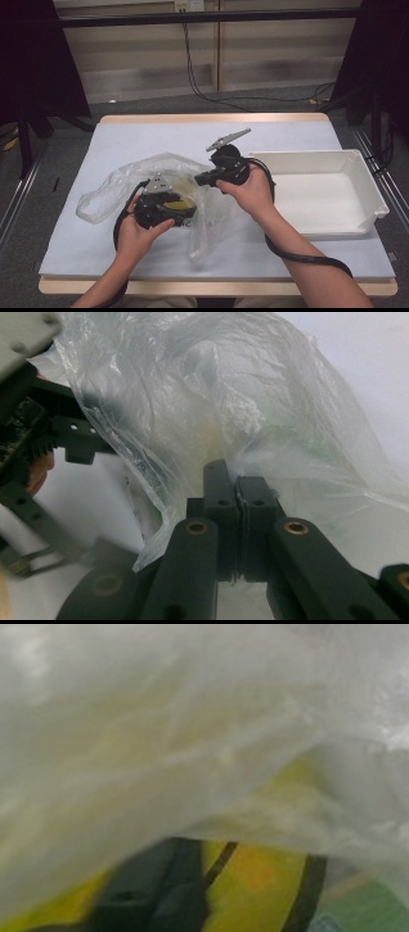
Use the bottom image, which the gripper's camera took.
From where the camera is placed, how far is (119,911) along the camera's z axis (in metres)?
0.071

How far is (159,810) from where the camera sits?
0.121m

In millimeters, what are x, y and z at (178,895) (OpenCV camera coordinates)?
(-4, 18, 80)

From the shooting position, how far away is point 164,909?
0.077 m

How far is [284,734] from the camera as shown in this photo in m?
0.132

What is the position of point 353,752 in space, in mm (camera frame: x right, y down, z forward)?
(40, -7, 134)

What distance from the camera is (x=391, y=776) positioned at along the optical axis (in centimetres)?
13.7

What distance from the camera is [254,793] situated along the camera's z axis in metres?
0.127

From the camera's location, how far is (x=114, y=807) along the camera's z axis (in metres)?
0.118

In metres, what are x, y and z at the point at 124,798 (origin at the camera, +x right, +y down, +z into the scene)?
(-0.017, 0.005, 0.119)

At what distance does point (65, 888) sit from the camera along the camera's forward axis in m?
0.114

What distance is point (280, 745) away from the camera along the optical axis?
131 millimetres
